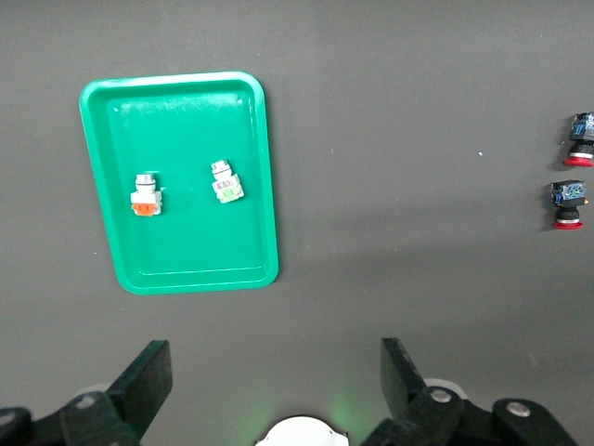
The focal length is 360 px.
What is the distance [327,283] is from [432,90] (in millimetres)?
350

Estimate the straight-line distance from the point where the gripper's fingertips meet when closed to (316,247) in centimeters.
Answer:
44.3

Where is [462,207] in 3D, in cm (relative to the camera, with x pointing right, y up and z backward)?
(26.7, 3.2, -58.8)

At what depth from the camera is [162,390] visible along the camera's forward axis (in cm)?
14.3

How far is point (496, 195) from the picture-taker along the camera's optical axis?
1.910ft

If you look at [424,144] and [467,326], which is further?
[467,326]

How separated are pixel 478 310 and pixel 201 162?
54.3 centimetres

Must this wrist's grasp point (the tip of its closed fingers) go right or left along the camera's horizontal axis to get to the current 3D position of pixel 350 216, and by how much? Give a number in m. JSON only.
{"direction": "right", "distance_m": 0.093}

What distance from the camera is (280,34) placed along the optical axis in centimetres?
51.3

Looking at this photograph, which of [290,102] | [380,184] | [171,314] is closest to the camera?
[290,102]

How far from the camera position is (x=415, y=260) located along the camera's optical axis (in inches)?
24.15

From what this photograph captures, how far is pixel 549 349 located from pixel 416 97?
53.3cm

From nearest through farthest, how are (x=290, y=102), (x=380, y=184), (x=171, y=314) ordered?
(x=290, y=102) → (x=380, y=184) → (x=171, y=314)

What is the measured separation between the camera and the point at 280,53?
0.520 metres

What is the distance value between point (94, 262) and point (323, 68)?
490mm

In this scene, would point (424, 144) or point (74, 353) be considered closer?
point (424, 144)

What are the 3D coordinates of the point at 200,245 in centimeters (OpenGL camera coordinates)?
(-16.6, -3.1, -60.0)

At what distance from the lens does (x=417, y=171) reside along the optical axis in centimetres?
57.0

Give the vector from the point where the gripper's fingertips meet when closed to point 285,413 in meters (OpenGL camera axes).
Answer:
(-0.018, -0.304, -0.538)

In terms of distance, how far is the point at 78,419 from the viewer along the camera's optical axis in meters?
0.097

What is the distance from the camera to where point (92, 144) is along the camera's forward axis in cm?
52.6

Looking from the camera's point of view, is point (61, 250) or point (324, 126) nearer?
point (324, 126)

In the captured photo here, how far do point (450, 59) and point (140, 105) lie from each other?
46.5 centimetres

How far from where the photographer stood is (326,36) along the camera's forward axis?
1.687 ft

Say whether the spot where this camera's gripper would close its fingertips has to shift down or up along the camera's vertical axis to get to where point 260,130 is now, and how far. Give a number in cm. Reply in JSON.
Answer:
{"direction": "up", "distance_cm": 20.2}

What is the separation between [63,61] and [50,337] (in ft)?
1.547

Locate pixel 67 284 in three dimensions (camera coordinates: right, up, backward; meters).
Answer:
(-0.402, -0.100, -0.617)
